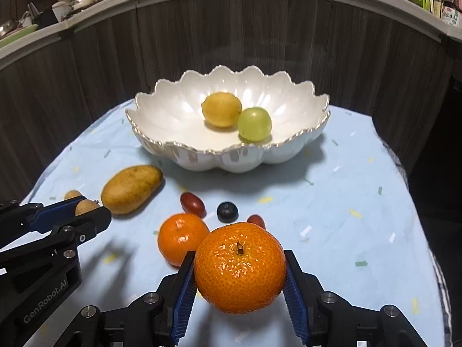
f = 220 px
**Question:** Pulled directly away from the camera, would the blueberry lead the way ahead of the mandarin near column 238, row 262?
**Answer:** yes

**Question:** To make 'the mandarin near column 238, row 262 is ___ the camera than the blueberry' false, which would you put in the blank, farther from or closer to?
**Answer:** farther from

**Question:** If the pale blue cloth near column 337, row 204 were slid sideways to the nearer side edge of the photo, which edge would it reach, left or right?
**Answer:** right

